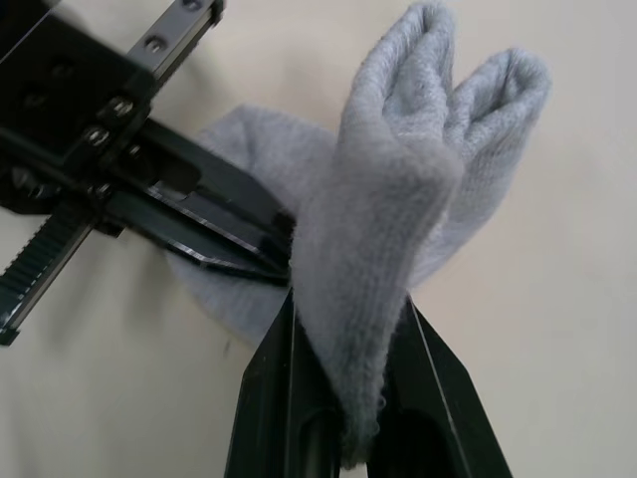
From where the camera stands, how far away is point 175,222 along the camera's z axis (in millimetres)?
117

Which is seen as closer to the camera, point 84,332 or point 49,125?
point 49,125

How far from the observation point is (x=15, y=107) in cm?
9.5

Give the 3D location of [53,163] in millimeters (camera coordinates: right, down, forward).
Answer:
(-65, -17, 96)

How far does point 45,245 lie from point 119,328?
0.047m

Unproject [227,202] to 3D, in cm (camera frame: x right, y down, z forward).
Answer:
(-2.7, -0.9, 11.7)

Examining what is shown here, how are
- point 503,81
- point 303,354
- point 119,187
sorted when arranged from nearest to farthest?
point 303,354 < point 503,81 < point 119,187

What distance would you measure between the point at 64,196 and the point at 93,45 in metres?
0.043

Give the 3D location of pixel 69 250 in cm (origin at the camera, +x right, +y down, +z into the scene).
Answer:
(-7.2, 0.5, 11.2)

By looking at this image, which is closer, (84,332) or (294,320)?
(294,320)

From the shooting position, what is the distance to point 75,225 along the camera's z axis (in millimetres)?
113

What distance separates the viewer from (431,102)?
72 millimetres

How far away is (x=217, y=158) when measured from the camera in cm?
12.0

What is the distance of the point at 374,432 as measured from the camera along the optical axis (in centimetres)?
5.9

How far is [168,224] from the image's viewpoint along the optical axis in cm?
11.6

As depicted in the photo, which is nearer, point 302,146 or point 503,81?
point 503,81

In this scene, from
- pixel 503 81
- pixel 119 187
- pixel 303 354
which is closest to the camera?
pixel 303 354

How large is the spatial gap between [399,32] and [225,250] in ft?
0.241

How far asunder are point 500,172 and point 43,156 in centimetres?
11.0

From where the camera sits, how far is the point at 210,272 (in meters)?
0.126

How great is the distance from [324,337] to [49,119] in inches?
3.44

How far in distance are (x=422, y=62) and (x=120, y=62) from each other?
79 mm

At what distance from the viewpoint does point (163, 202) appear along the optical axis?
11.6 cm
